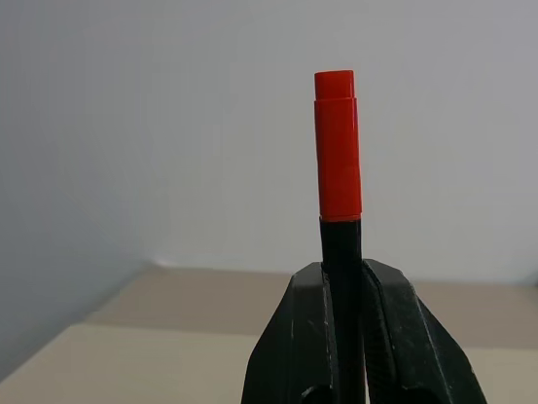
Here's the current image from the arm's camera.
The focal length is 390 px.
Need to know how long the red cap seen at column 338, row 146 is before moving on. Give it in inches.

about 1.4 inches

open gripper how much for the red cap seen at column 338, row 146? Give it in inches.

about 0.4 inches

At what distance from the camera does the red cap seen at column 338, row 146 appear? Give it in inches.

about 3.6 inches

